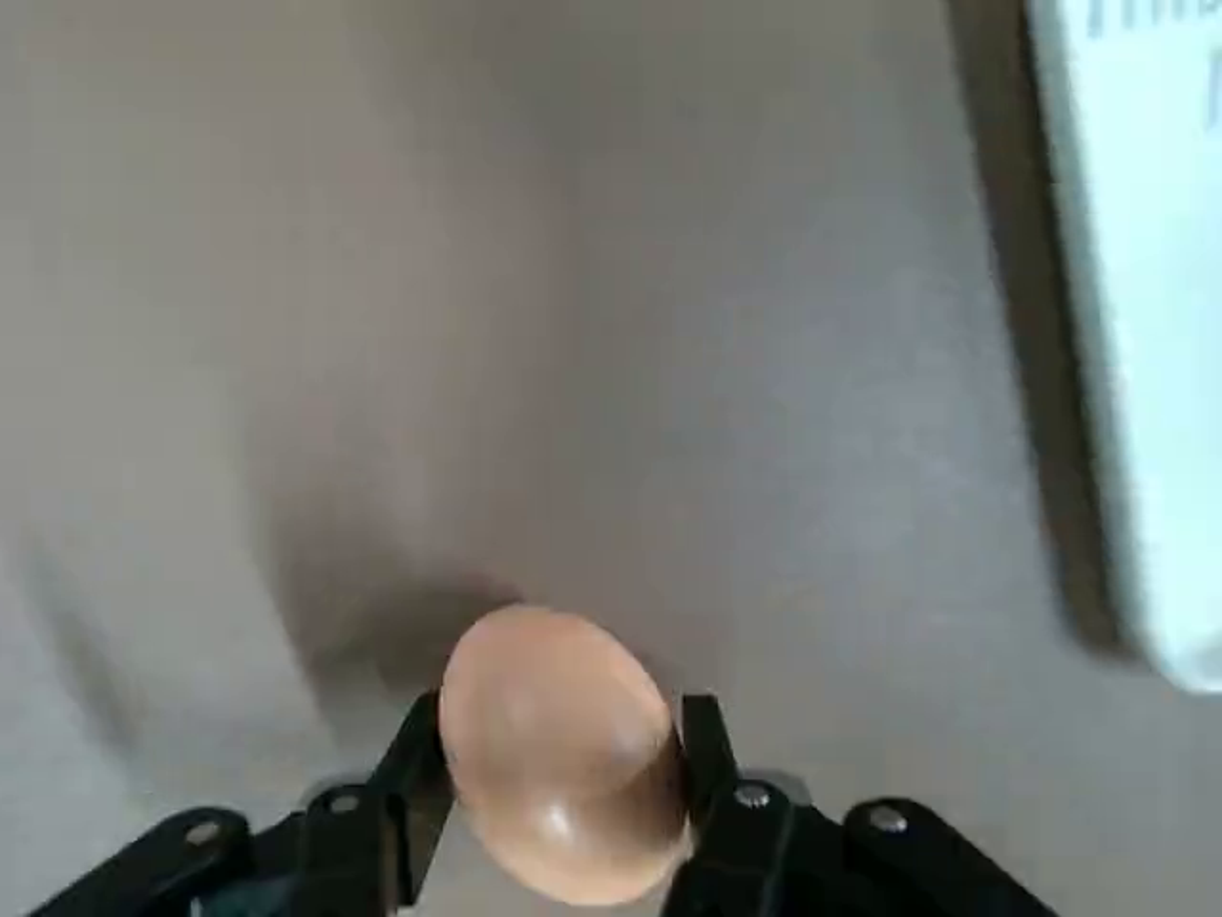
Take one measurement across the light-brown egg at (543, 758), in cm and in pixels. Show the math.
Physical size ~ 4.1 cm
Endpoints: (448, 776), (676, 735)
Size in the image = sqrt((676 - 448)**2 + (776 - 735)**2) = 232 px
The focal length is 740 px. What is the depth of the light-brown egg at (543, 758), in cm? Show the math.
Distance = focal length * physical size / size in the image = 740 * 4.1 / 232 = 13.1 cm
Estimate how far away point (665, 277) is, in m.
0.160
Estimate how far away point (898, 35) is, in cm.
16.9
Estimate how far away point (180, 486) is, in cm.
13.7
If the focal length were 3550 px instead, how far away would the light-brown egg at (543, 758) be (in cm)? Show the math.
Distance = focal length * physical size / size in the image = 3550 * 4.1 / 232 = 62.7 cm
